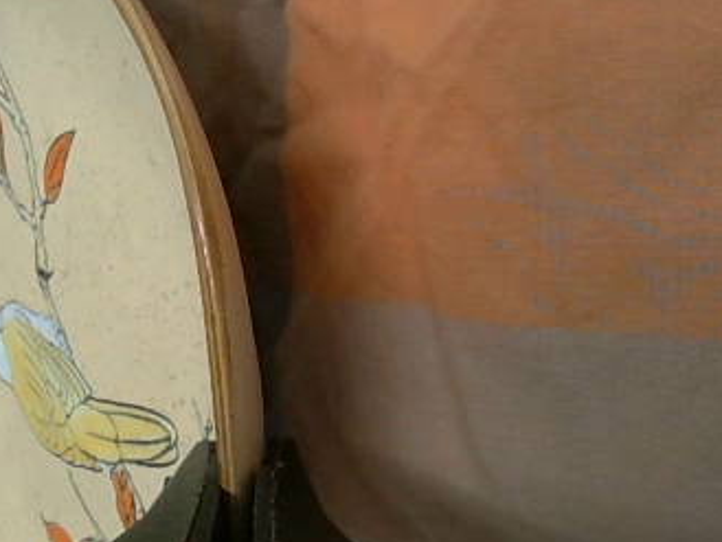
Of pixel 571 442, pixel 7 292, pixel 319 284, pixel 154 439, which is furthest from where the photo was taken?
pixel 7 292

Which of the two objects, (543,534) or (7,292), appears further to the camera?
(7,292)

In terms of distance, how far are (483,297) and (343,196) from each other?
0.033m

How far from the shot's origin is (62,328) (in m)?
0.205

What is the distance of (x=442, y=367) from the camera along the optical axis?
0.136 meters

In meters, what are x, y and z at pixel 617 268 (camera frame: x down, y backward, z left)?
(0.000, -0.116, -0.033)

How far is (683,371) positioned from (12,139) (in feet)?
0.535

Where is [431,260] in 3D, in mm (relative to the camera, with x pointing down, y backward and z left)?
(-1, -137, -11)

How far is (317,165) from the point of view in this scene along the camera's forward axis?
15.3cm

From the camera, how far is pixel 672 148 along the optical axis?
0.360 ft

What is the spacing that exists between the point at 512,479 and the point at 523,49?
2.41 inches

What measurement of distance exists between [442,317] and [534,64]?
0.128 ft

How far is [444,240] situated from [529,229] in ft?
0.049

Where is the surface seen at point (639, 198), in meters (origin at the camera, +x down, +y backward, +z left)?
(-0.009, -0.113, -0.035)

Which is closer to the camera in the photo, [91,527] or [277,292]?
[277,292]

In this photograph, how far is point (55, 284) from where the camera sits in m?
0.205

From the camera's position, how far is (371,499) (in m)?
0.147

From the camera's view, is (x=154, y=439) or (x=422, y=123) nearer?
(x=422, y=123)

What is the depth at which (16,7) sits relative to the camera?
185 mm

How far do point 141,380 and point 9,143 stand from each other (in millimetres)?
71

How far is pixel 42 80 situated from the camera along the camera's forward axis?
190 mm

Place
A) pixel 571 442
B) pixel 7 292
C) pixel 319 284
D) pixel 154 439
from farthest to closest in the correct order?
pixel 7 292 → pixel 154 439 → pixel 319 284 → pixel 571 442

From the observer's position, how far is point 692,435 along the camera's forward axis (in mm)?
110
